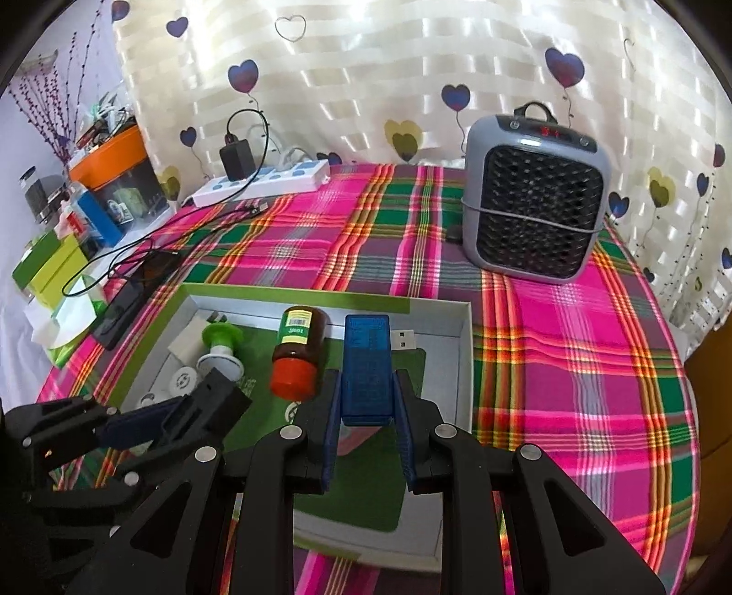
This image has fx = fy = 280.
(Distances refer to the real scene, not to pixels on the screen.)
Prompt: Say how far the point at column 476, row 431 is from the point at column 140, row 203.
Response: 25.7 in

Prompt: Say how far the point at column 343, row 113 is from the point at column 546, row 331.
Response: 16.3 in

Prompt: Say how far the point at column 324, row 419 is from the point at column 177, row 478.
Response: 2.0 in

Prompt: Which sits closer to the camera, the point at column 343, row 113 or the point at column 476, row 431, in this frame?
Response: the point at column 476, row 431

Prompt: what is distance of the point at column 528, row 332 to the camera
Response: 7.0 in

